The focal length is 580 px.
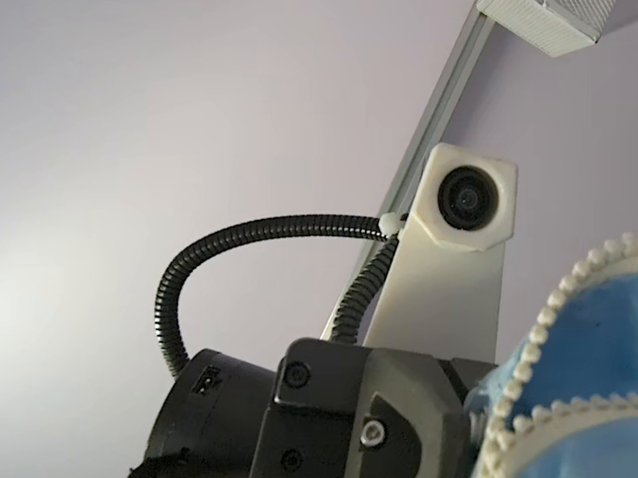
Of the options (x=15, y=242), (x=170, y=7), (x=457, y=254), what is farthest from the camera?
(x=15, y=242)

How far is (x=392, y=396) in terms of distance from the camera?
157 mm

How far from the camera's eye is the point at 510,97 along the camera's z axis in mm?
633

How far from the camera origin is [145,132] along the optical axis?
71.5 cm

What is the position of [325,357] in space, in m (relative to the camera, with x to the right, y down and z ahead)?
(0.003, 0.033, 0.184)

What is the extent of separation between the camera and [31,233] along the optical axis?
2.470ft

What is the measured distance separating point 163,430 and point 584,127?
0.55 meters

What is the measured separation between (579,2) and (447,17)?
0.19m

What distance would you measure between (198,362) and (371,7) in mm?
485

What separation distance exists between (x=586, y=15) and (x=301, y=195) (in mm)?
359

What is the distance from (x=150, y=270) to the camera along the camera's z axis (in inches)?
28.96

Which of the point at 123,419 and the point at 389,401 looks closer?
the point at 389,401

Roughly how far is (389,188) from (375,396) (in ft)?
1.65

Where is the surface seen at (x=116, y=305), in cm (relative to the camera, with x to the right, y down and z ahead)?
(-20.5, 6.8, 74.8)

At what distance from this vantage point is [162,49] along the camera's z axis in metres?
0.70

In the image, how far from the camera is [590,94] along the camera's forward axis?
0.61 m

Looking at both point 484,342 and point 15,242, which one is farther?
point 15,242

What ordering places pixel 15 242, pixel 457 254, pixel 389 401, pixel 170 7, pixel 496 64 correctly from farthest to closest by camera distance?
1. pixel 15 242
2. pixel 170 7
3. pixel 496 64
4. pixel 457 254
5. pixel 389 401

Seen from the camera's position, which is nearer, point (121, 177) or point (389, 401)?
point (389, 401)

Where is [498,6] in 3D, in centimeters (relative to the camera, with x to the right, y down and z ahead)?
(17.2, -21.4, 54.4)

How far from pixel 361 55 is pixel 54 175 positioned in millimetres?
343

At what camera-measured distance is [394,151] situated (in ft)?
2.18

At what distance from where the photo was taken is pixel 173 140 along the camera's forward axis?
710mm
